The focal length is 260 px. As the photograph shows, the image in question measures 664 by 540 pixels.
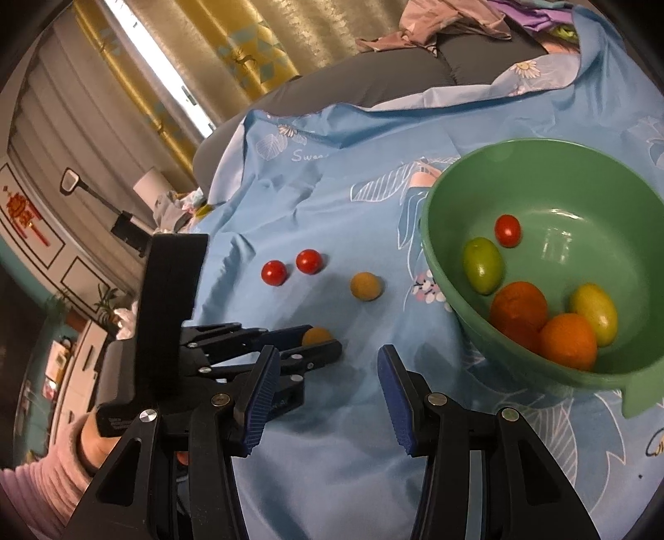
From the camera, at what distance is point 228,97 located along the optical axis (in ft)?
2.684

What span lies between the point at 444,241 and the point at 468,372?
90 millimetres

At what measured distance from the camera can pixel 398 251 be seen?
251 mm

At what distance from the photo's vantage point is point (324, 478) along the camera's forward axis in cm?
13.6

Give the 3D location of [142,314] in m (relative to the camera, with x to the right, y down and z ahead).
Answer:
(-0.081, 0.013, 0.088)

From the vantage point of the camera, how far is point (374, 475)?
126 millimetres

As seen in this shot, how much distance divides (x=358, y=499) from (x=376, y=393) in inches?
3.01

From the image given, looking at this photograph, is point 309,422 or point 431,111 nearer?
point 309,422

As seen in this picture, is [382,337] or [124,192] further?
[124,192]

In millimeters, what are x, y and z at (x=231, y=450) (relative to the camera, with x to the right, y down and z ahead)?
(-28, 47, 58)

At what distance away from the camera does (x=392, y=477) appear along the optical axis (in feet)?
0.390

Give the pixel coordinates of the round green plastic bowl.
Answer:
(539, 174)

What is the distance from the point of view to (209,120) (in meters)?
0.893

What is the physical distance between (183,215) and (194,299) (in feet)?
2.561

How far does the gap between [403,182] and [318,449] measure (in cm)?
28.3

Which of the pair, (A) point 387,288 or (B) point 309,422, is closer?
(B) point 309,422

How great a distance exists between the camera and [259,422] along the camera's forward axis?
0.243ft

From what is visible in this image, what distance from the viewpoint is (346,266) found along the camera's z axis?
27.2cm
